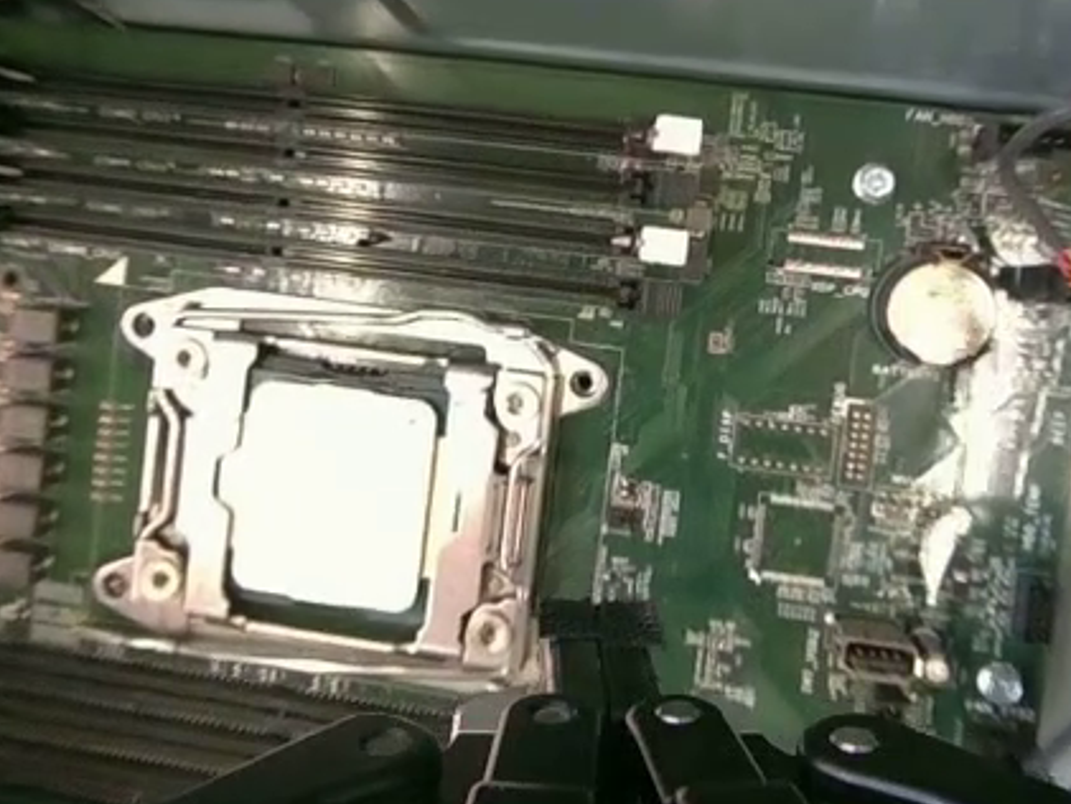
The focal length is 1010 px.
Set the gripper width for the cpu near <337, 487>: how wide is it?
1: 44 millimeters 2: 24 millimeters 3: 82 millimeters
1
Could you work out the distance between the green motherboard near <794, 426> and the metal-framed socket near <171, 479>?
1: 129 millimeters 2: 182 millimeters
1
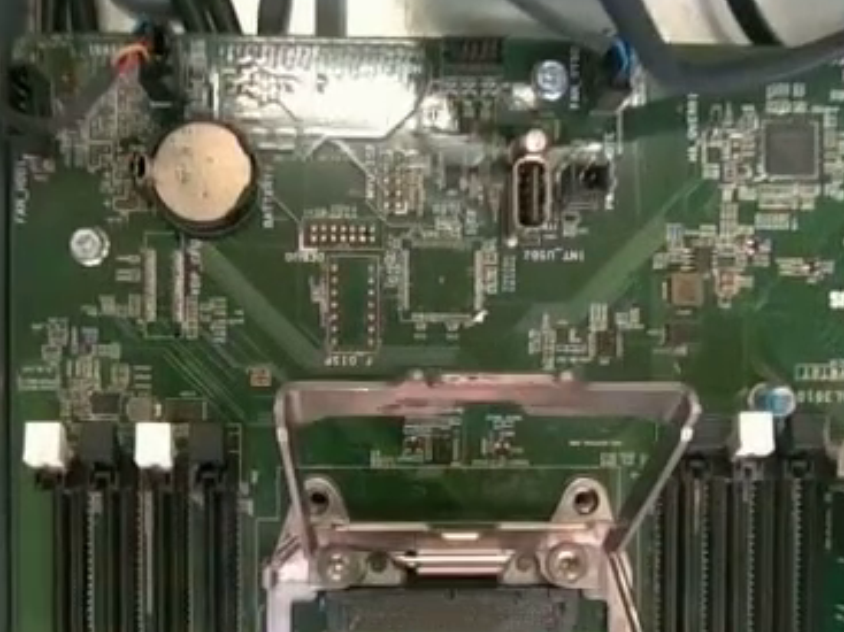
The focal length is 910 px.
Set the gripper width for the round silver coin battery near <201, 178>: how wide is it?
1: 23 millimeters 2: 13 millimeters
1
Could you work out the distance between the round silver coin battery near <201, 178> and the green motherboard near <447, 279>?
1: 54 millimeters 2: 78 millimeters 3: 113 millimeters
1
